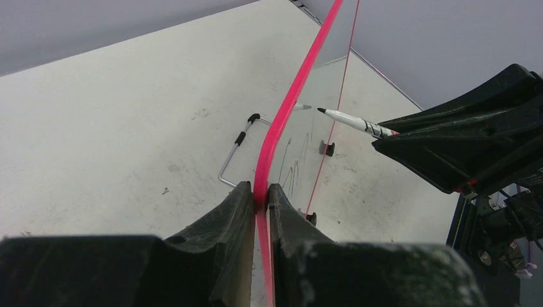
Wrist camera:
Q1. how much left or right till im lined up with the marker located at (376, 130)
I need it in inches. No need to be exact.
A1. 4 inches to the right

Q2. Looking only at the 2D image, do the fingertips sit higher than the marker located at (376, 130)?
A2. no

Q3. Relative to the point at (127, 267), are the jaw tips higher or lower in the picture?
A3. higher

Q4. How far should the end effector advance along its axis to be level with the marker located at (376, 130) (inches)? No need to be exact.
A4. 3 inches

